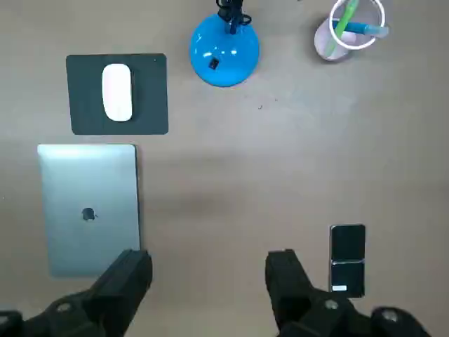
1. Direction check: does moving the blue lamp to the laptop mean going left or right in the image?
Left.
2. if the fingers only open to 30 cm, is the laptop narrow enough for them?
Yes.
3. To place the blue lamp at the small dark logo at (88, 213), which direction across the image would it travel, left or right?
Left.
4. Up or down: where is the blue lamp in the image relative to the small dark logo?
Up.
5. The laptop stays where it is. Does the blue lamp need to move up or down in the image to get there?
Down.
